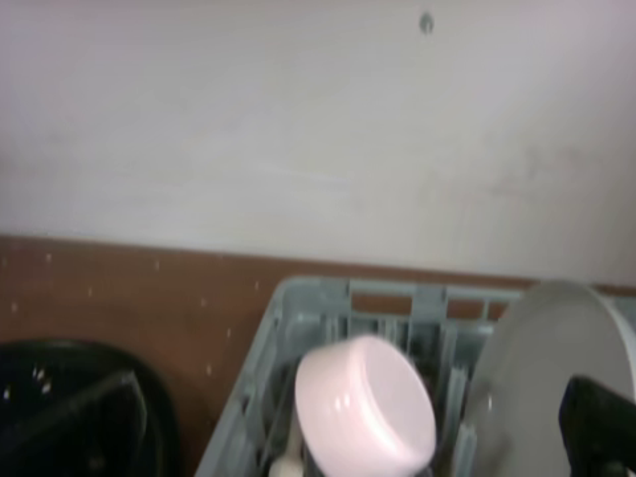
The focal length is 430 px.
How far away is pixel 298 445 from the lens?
34.2cm

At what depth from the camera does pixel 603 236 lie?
0.57 meters

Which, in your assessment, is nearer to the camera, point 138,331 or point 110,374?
point 110,374

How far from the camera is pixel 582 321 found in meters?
0.26

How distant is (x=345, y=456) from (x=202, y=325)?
0.30m

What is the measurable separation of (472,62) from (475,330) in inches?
12.61

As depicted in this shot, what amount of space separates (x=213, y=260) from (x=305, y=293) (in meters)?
0.28

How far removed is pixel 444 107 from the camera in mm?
541

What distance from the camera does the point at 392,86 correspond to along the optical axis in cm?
54.2

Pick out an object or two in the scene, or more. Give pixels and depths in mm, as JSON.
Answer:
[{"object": "pale wall", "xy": [325, 121], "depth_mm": 579}]

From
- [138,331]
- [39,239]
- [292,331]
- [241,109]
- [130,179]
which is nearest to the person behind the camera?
[292,331]

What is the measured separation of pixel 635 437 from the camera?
0.221ft

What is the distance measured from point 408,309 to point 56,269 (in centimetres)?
53.4

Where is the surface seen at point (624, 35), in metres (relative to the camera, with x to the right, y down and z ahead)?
(0.352, -0.233, 0.466)

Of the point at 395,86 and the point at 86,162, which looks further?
the point at 86,162

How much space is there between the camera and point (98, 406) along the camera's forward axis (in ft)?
0.27

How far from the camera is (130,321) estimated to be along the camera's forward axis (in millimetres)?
548

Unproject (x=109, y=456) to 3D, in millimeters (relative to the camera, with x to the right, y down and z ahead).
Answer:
(-41, 43, 86)
